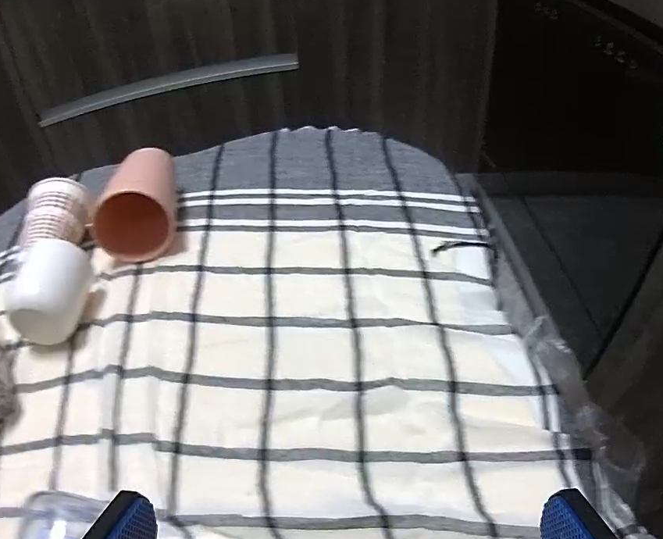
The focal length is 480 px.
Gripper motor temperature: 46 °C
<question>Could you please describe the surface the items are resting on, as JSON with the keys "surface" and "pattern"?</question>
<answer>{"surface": "cloth", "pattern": "cream with dark grid lines and a grey striped band"}</answer>
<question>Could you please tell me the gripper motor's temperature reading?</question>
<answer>46 °C</answer>
<question>Range to point (396,347)?</question>
<answer>about 328 mm</answer>
<question>Range to point (479,144)?</question>
<answer>about 1126 mm</answer>
<question>Which has the larger distance to the camera, the spot at (615,451) or point (603,270)?</question>
<answer>point (603,270)</answer>
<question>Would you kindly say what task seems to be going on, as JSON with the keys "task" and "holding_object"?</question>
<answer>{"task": "possibly handling or arranging cups, though the exact task is unclear", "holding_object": false}</answer>
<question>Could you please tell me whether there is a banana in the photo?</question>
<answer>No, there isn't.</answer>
<question>For point (78,346) and point (588,412), whose distance to the camera is larger?</question>
<answer>point (588,412)</answer>
